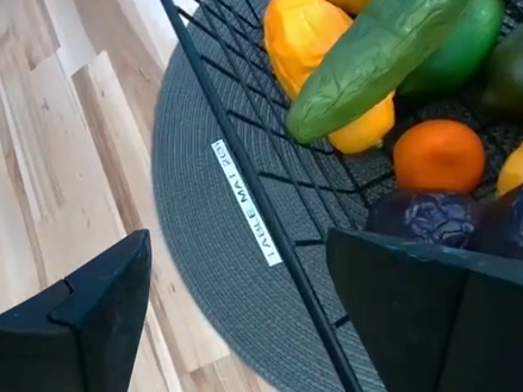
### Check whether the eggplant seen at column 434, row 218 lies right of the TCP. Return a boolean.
true

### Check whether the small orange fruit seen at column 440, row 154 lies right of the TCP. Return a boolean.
true

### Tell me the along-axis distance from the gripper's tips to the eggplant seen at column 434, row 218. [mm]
54 mm

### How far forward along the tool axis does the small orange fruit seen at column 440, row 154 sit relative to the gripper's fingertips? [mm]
93 mm

